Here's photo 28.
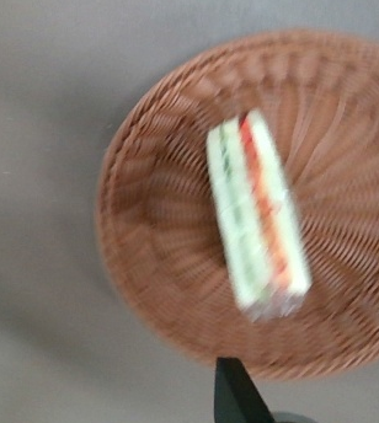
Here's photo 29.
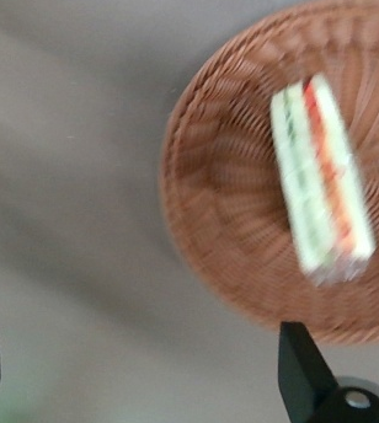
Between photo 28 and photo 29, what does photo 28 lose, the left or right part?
left
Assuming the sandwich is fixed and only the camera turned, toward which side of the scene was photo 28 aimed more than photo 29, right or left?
right
